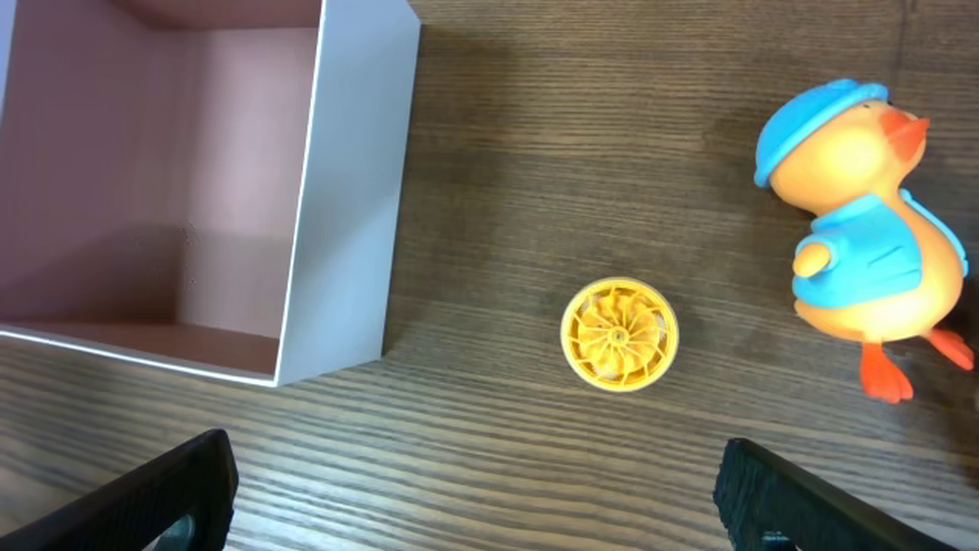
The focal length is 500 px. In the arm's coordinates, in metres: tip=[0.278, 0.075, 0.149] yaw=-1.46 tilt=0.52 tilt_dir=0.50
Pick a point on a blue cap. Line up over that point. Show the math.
Blue cap: at (814, 107)
Where the gripper would land: (554, 359)
Offset right in the picture ≈ 0.105 m
Offset up in the picture ≈ 0.106 m
Picture right, in the arm's axes = (cos(yaw), sin(yaw)) = (cos(-1.46), sin(-1.46)) = (0.111, -0.994)
Picture up, in the arm's axes = (-sin(yaw), cos(yaw)) = (0.994, 0.111)
Move = offset right × picture right + offset up × picture up = 0.105 × (0.111, -0.994) + 0.106 × (0.994, 0.111) = (0.117, -0.093) m
New position = tip + move = (0.278, 0.075) + (0.117, -0.093) = (0.395, -0.018) m
Distance to move = √(0.117² + (-0.093)²) = 0.149 m
Lined up to begin with (within 0.02 m)? 0.149 ≥ 0.02, so no
